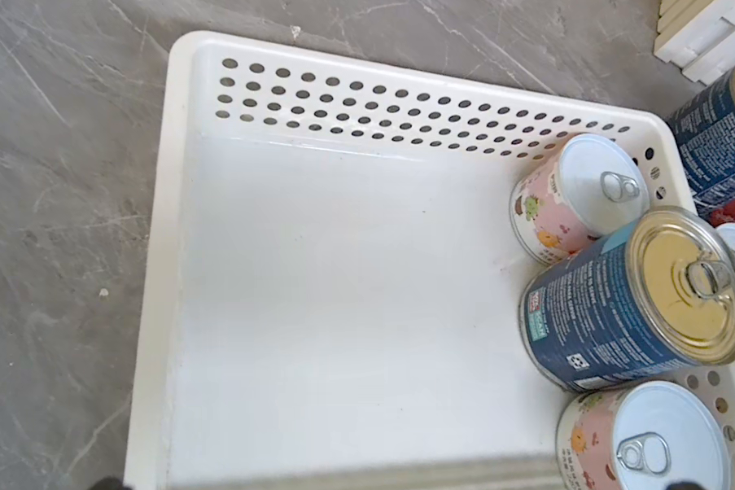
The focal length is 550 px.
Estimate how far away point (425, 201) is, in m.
0.398
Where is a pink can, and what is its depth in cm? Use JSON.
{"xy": [576, 199], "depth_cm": 36.8}
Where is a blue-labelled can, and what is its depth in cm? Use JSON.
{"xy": [636, 310], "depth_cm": 29.1}
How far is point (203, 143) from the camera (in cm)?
35.2
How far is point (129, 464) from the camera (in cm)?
20.4
